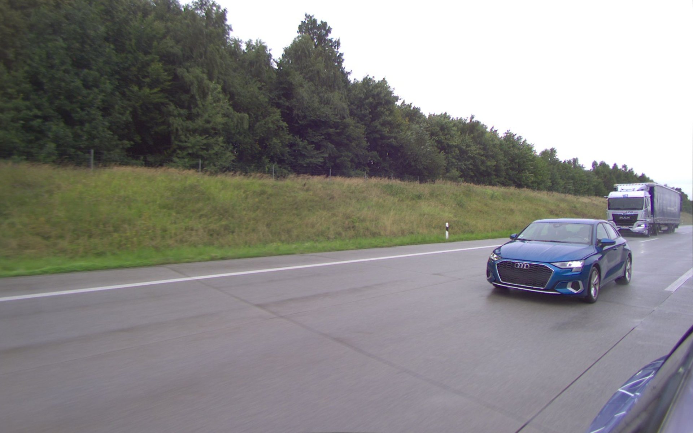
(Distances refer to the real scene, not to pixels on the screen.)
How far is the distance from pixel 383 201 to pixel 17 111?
2320cm

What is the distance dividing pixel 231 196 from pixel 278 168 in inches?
500

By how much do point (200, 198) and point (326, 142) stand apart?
21308mm

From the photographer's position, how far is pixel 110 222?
1381 centimetres

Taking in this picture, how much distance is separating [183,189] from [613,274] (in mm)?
18260

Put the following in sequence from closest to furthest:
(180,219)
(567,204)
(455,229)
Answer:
(180,219), (455,229), (567,204)

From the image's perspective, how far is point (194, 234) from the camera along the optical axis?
14964 millimetres

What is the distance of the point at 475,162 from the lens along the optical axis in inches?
2679

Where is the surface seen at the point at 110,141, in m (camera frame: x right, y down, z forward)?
(-15.14, -4.49, 23.46)

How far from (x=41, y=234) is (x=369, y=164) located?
157 feet

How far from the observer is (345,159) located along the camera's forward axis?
37923mm

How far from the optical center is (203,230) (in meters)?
15.6

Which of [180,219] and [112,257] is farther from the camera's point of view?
[180,219]

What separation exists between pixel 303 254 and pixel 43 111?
19.8 m

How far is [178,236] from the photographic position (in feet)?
47.7

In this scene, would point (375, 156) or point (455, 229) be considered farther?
point (375, 156)

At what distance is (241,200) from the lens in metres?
19.5

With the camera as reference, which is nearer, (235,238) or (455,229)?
(235,238)

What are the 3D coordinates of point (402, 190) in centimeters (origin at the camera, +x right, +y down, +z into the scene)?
(546, -188, 3230)

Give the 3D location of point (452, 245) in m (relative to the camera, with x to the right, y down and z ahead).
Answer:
(5.32, 1.52, 17.23)

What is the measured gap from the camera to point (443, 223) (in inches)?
1066

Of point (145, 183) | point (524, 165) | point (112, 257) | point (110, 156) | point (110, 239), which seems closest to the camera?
point (112, 257)

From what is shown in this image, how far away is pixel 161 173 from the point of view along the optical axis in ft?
68.2
